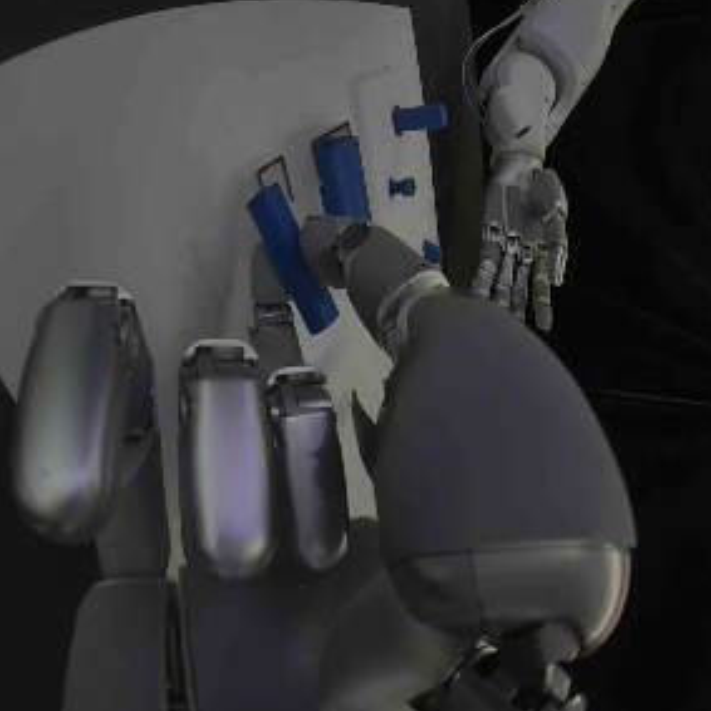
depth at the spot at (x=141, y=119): 9.9cm
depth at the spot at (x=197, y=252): 13.1cm
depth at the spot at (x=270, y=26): 14.2cm
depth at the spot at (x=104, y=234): 9.5cm
